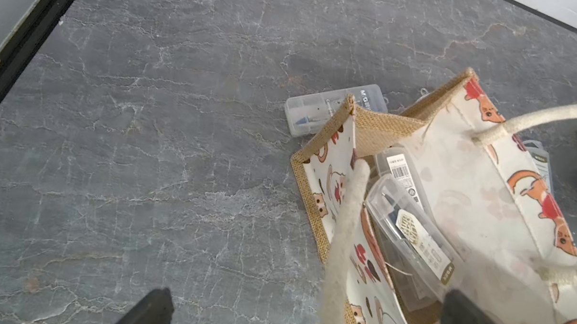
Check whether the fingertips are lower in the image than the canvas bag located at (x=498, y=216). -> Yes.
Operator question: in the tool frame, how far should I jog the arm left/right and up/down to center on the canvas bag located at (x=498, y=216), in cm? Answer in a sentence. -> To center the canvas bag located at (x=498, y=216) on the tool axis, the gripper moves 17.2 cm right and 11.4 cm down.
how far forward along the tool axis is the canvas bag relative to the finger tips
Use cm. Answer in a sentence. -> The forward distance from the fingertips along the gripper's axis to the canvas bag is 15.7 cm.
